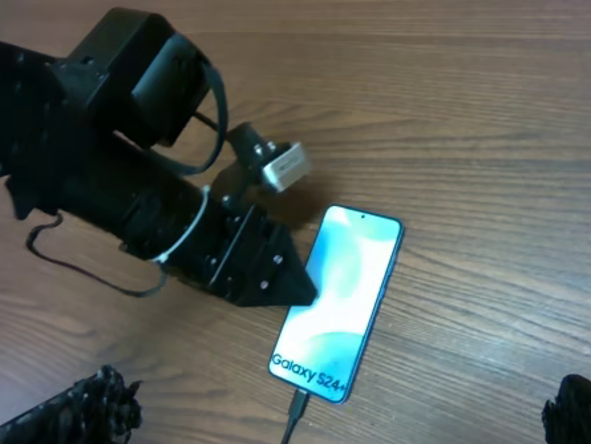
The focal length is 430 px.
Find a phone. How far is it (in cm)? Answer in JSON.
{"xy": [327, 327], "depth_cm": 35.9}
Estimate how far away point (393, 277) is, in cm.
36.1
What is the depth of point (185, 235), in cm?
27.4
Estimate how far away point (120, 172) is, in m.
0.25
